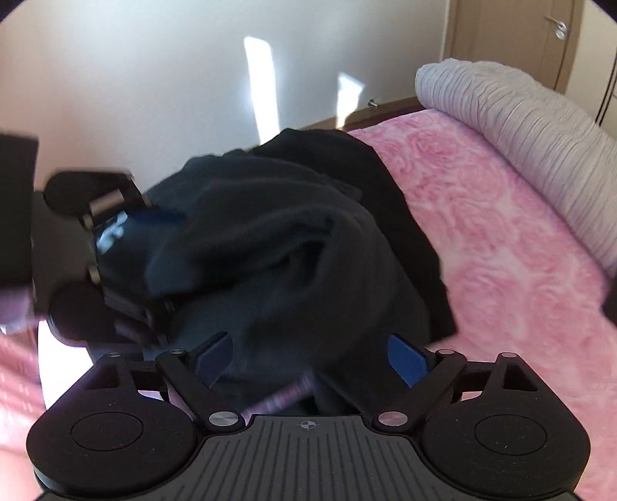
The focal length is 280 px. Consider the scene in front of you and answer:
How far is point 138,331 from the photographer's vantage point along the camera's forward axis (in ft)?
0.546

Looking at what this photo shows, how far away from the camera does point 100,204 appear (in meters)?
0.157

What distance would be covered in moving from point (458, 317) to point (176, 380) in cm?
32.7

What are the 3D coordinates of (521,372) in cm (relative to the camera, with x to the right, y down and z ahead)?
(7.0, 3.6, 6.5)

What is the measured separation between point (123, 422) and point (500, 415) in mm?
87

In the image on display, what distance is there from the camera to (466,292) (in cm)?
32.3

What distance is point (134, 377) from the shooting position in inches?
2.91

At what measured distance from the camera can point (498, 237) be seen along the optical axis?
14.62 inches

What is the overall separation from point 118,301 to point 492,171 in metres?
0.609

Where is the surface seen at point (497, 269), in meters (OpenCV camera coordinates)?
(0.284, 0.015, 0.339)

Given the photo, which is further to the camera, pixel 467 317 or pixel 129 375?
pixel 467 317

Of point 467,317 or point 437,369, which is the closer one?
point 437,369

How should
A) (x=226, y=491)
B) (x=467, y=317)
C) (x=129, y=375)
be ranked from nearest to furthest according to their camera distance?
(x=226, y=491) → (x=129, y=375) → (x=467, y=317)

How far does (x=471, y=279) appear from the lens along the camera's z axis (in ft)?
1.093

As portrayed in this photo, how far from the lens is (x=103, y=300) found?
14.5 centimetres

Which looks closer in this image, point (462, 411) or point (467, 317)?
point (462, 411)

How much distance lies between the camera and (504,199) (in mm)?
415

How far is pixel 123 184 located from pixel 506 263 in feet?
1.543

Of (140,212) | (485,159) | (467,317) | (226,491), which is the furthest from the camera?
(485,159)

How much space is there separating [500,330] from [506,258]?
0.411 feet

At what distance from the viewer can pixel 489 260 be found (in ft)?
1.144

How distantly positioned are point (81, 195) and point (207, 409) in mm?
173

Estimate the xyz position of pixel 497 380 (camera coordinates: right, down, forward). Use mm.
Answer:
(59, 36, 64)
